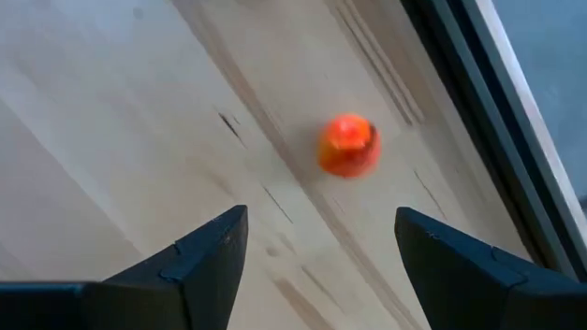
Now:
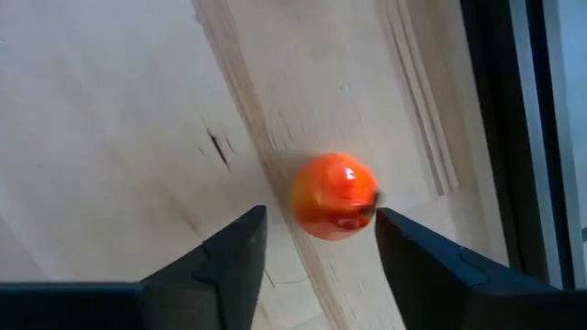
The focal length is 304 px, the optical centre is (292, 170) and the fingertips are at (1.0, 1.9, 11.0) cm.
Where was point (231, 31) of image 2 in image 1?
[218, 38]
